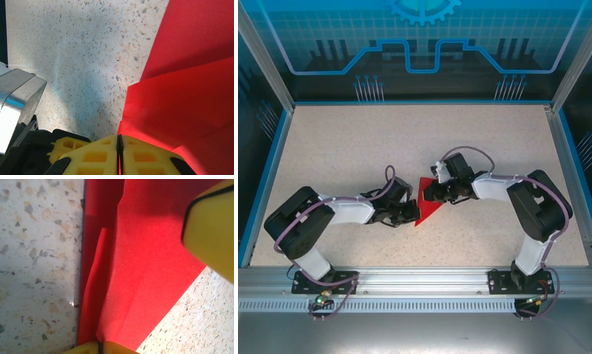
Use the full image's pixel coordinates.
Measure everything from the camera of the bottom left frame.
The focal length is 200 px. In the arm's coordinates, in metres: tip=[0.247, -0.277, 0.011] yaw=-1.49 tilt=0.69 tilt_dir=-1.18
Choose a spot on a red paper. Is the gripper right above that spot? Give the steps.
Red paper: at (153, 250)
Where the gripper would land: (96, 349)
Gap right in the picture ≈ 0.036 m
Gap up in the picture ≈ 0.045 m
Picture right, in the arm's axes = (cos(yaw), sin(yaw)) = (cos(-1.49), sin(-1.49)) = (0.081, -0.997)
Picture up, in the arm's axes = (-sin(yaw), cos(yaw)) = (0.997, 0.081)
Move = gap right × picture right + gap up × picture up = 0.036 × (0.081, -0.997) + 0.045 × (0.997, 0.081) = (0.048, -0.032) m
Target = tip + move = (0.247, -0.277) + (0.048, -0.032) = (0.295, -0.309) m
Length of the move = √(0.048² + (-0.032)²) = 0.058 m
Lined up (within 0.02 m)? 0.058 ≥ 0.02, so no
